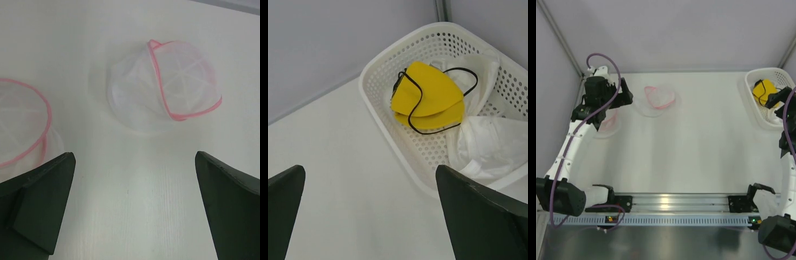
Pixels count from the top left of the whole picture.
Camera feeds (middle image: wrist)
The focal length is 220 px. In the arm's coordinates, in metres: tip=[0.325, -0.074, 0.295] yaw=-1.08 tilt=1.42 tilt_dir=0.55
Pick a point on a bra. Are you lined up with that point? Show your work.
Bra: at (429, 93)
Going straight down, the gripper lands at: (435, 230)
Error right in the image ≈ 0.030 m, ignoring height (the point only appears left of the landing spot because of the viewpoint)
Error up in the image ≈ 0.249 m
Image right, in the arm's axes = (cos(yaw), sin(yaw)) = (cos(-1.08), sin(-1.08)) = (0.471, -0.882)
Image up, in the arm's axes = (-sin(yaw), cos(yaw)) = (0.882, 0.471)
Move = error right × image right + error up × image up = 0.030 × (0.471, -0.882) + 0.249 × (0.882, 0.471) = (0.234, 0.091) m
Target = tip + move = (0.325, -0.074) + (0.234, 0.091) = (0.559, 0.017) m
Distance to move = √(0.234² + 0.091²) = 0.251 m
Lined up (within 0.02 m)? 0.251 ≥ 0.02, so no
